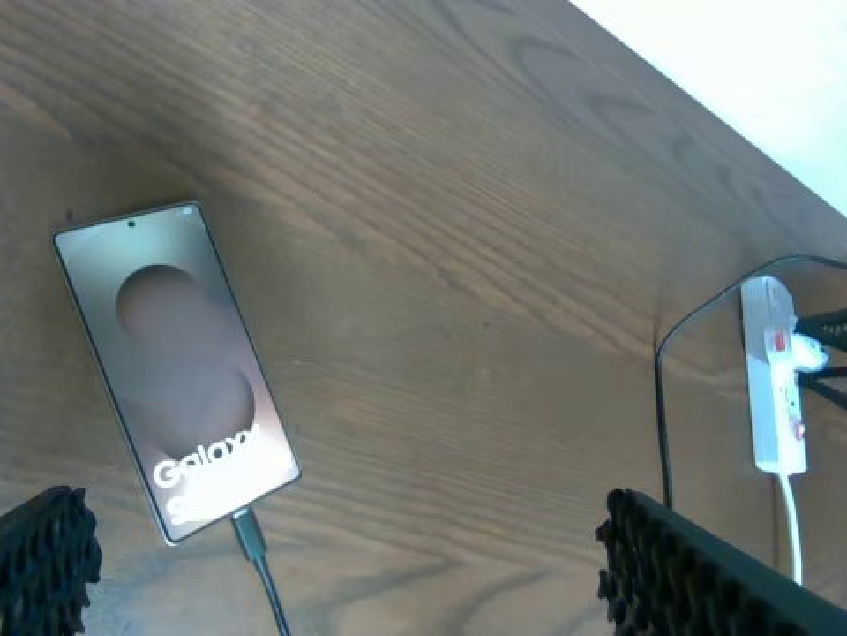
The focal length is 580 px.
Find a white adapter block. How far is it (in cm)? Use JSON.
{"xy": [784, 354], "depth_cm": 57.1}
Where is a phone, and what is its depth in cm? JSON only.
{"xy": [143, 272], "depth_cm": 28.9}
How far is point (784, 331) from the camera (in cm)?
57.9
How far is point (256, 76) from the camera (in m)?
0.360
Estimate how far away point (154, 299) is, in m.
0.290
